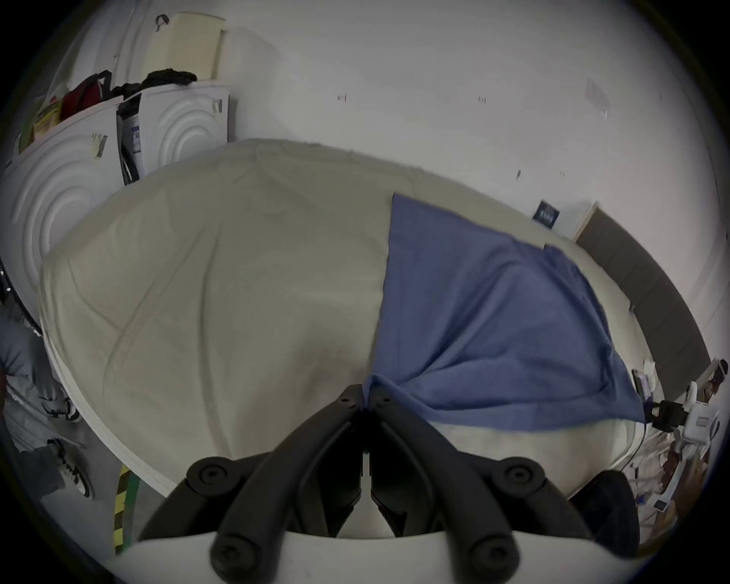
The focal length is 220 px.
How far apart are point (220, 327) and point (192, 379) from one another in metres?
0.057

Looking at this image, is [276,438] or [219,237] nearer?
[276,438]

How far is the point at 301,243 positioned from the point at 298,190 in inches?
7.81

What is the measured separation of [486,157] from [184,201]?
1.228m

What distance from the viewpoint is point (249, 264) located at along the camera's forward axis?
0.761 ft

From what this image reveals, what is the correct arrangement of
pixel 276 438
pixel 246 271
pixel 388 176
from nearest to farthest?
pixel 276 438, pixel 246 271, pixel 388 176

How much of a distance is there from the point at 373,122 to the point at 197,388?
45.85 inches

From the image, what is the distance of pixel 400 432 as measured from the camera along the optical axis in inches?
2.59

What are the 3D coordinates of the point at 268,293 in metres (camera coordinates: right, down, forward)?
(-0.101, 0.001, 0.212)

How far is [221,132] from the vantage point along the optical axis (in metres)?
0.751

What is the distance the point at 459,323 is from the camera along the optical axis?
0.735 ft

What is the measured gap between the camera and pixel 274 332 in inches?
7.27

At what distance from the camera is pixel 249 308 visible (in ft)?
0.639

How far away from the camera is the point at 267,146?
0.701 meters

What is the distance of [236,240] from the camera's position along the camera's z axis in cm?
25.7

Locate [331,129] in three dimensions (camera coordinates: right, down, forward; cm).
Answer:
(-17.2, -82.9, 88.7)

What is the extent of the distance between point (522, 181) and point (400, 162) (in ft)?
2.263

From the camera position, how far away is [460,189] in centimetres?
77.5

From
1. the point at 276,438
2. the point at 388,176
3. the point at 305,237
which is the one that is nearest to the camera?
the point at 276,438

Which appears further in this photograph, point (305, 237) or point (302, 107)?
point (302, 107)

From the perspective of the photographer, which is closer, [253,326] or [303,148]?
[253,326]

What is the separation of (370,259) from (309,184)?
277 mm

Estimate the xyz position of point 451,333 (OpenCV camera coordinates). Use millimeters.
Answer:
(92, 43, 216)
